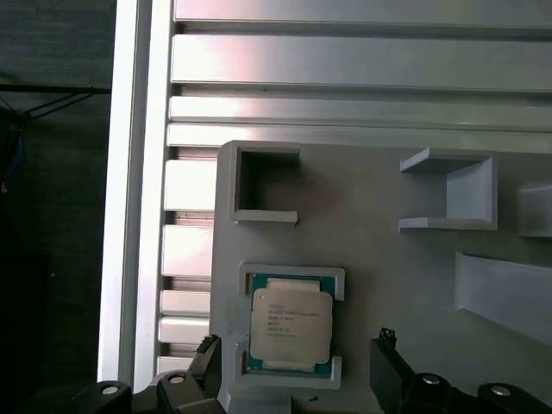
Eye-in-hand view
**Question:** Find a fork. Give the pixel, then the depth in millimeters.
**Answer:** no fork visible

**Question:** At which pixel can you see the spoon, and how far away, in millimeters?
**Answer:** not in view

